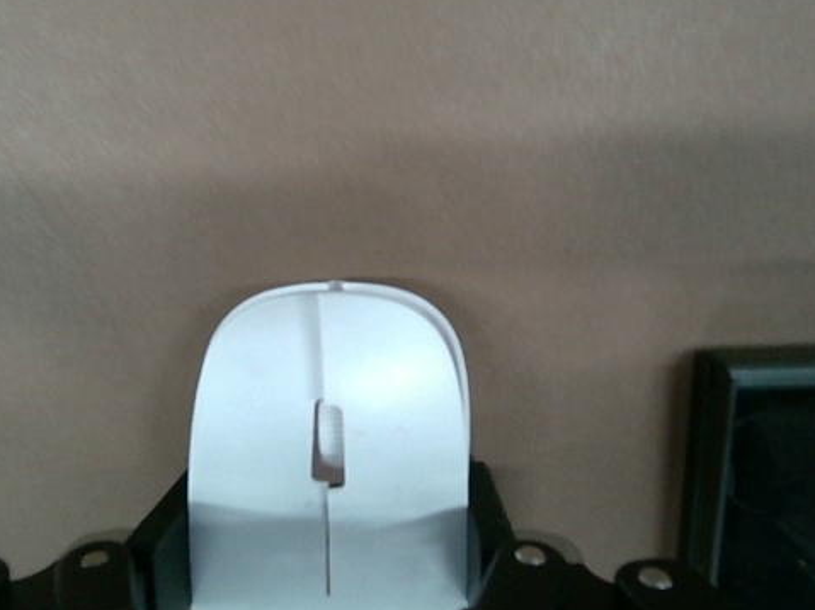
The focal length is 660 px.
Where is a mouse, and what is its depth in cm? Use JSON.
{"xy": [329, 454], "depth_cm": 14.2}
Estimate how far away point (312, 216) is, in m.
0.14
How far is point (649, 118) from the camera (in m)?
0.14
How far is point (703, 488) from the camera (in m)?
0.15
